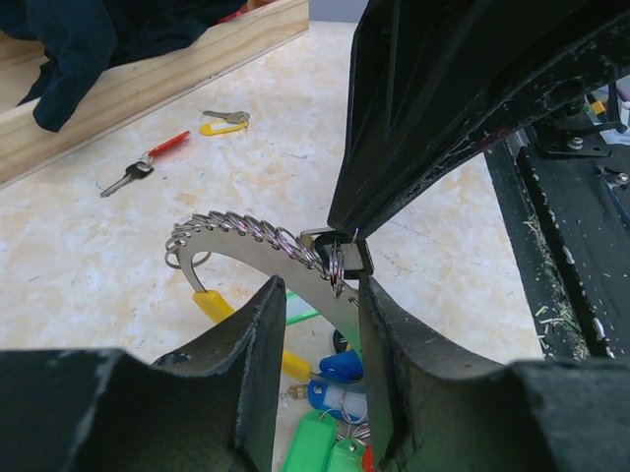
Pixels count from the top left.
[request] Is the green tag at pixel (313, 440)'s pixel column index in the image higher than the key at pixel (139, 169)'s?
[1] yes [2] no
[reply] 1
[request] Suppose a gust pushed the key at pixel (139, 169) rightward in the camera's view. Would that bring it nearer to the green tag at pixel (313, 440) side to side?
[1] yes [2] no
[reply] 1
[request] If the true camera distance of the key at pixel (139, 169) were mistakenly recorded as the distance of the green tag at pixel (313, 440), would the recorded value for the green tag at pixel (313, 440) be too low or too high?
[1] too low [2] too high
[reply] 2
